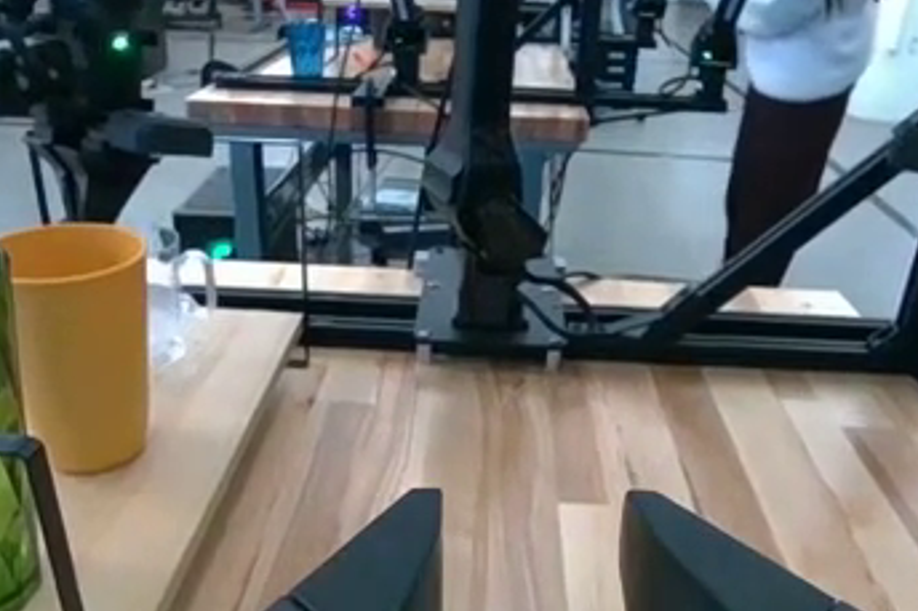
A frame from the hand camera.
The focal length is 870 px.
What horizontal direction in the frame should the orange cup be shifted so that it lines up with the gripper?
right

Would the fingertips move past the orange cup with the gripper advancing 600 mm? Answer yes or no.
yes

